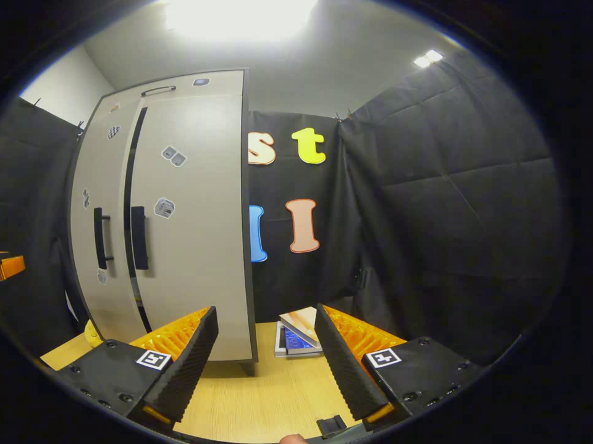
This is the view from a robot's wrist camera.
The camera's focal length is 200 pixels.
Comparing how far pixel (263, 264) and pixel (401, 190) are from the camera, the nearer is pixel (401, 190).
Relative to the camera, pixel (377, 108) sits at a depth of eighty-seven centimetres.
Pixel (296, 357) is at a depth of sixty centimetres.
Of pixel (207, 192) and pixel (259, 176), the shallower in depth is pixel (207, 192).
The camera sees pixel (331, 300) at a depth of one hundred fourteen centimetres.
